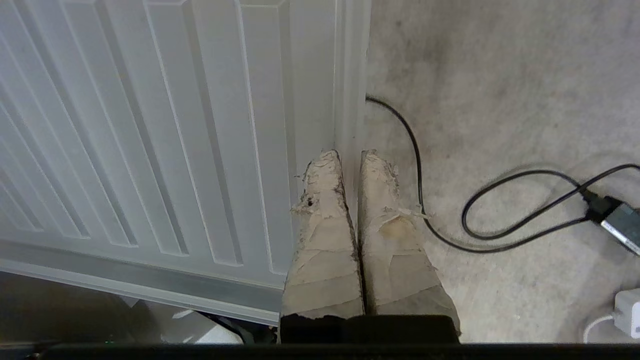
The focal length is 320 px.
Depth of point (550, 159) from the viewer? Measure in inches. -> 20.0 in
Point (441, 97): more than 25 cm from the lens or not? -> yes
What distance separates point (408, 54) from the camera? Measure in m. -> 0.481 m
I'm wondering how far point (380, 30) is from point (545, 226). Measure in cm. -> 42.2 cm
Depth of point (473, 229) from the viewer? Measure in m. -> 0.537 m
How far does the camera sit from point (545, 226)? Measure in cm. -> 53.6 cm
